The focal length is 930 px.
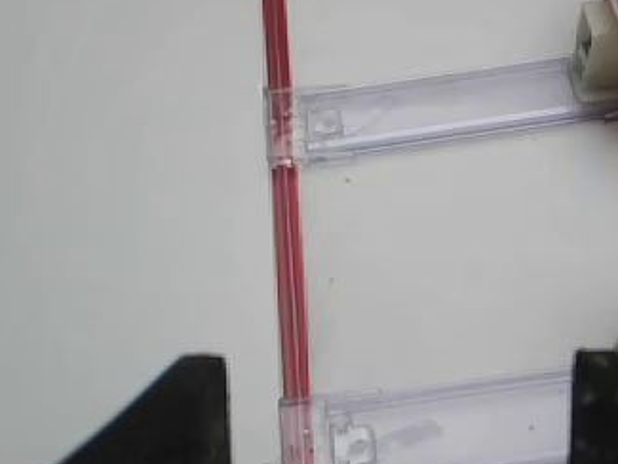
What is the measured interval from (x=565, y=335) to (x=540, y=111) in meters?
0.097

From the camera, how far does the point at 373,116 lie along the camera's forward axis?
0.379 meters

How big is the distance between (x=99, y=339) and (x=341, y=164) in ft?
0.367

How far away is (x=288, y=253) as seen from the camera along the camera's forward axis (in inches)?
13.86

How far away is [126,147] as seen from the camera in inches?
15.25

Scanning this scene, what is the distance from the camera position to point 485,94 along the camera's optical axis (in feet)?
1.241

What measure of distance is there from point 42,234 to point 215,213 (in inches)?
2.63

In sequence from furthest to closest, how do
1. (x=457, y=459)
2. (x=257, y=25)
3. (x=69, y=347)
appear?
(x=257, y=25) → (x=69, y=347) → (x=457, y=459)

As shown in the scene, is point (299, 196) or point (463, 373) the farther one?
point (299, 196)

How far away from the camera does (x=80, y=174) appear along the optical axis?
384 mm

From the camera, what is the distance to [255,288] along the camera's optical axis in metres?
0.348

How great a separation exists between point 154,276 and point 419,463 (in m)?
0.121

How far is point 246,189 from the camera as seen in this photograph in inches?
14.56

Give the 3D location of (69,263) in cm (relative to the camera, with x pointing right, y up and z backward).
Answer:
(-9.0, -1.2, -36.4)

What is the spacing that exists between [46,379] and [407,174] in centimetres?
15.3

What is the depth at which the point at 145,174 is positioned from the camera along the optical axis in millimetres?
380

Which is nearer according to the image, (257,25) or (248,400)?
(248,400)

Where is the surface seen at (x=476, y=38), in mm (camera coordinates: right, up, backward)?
(72, 83, -394)

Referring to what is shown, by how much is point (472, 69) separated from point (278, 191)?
98 millimetres

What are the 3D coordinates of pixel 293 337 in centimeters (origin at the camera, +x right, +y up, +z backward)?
(-0.5, -3.8, -33.5)

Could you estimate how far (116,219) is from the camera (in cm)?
37.1

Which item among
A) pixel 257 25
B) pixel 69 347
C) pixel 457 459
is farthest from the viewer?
pixel 257 25

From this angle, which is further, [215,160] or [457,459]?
[215,160]
